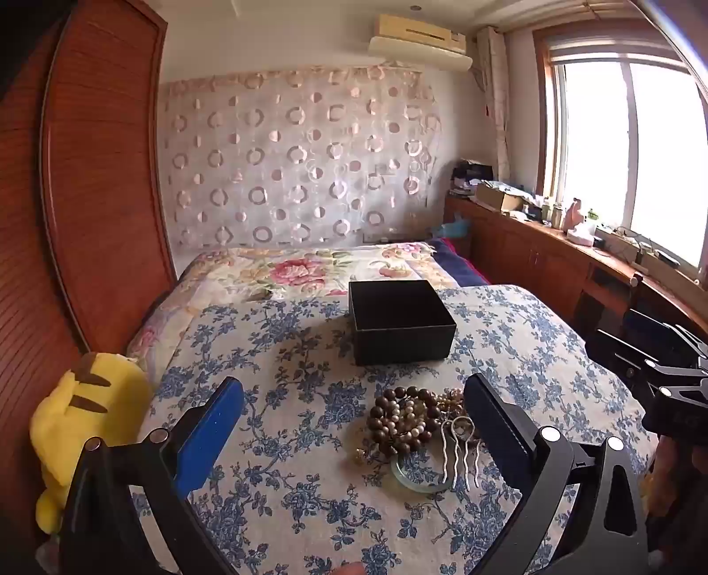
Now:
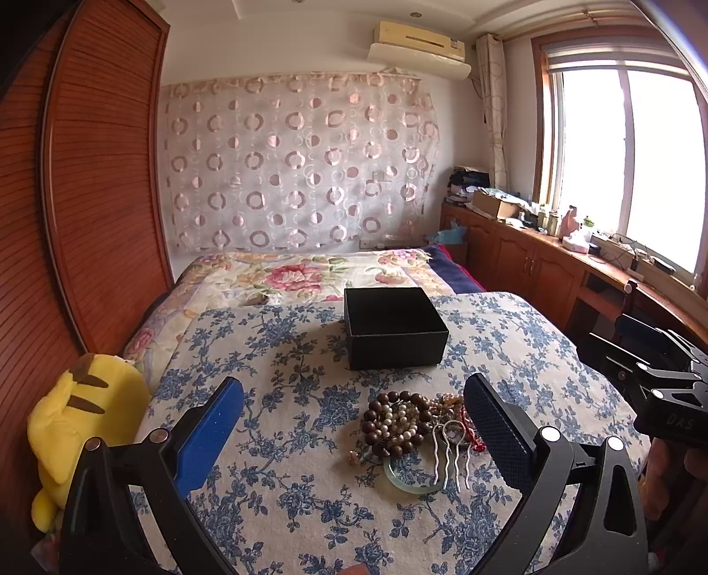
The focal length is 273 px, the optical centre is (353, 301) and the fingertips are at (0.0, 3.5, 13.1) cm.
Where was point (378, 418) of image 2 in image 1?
[385, 415]
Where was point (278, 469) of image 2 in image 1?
[282, 468]
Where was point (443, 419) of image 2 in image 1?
[451, 416]
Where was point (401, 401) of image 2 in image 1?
[408, 397]
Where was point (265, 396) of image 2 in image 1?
[268, 393]
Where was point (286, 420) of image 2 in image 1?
[291, 418]
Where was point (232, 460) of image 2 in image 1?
[236, 460]
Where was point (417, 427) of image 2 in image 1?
[425, 424]
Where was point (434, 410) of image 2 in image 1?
[442, 406]
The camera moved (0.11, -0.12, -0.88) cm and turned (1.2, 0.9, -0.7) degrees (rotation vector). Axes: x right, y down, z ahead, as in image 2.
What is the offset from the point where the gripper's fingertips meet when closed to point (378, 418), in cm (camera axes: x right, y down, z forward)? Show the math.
In image 1: (385, 415)
Lens distortion: small
With the camera's turn undone = (385, 415) rotated by (-1.2, -0.9, 0.7) degrees = (379, 422)
Parallax in y = 422 - 418 = 4 px, too small to triangulate
Depth ≈ 27.1 cm
Right of the camera ≈ 2.7 cm
Down from the camera ≈ 12.5 cm
From the fingertips = (right, down, depth) - fingertips = (2.7, 12.5, 27.1) - (0.0, 3.5, 13.1) = (2.7, 9.0, 14.0) cm
If I closed now, would that point be between the fingertips? no
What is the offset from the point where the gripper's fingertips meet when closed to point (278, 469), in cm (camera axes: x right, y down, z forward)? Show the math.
In image 1: (282, 468)
Lens distortion: too large to triangulate
Depth ≈ 22.1 cm
Right of the camera ≈ -7.3 cm
Down from the camera ≈ 16.3 cm
From the fingertips = (right, down, depth) - fingertips = (-7.3, 16.3, 22.1) - (0.0, 3.5, 13.1) = (-7.3, 12.8, 9.0) cm
If I closed now, would that point be between the fingertips? no
